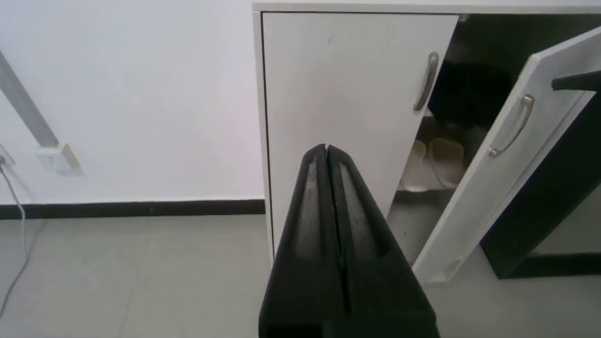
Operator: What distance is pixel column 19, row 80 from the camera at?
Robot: 67.1 centimeters.
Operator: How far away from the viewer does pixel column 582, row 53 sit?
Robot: 37.7 centimeters.
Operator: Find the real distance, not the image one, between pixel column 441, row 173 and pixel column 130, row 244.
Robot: 81.9 centimeters.
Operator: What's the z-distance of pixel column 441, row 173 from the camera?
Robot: 71.4 centimeters.
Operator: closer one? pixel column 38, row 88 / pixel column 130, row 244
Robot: Pixel column 38, row 88.
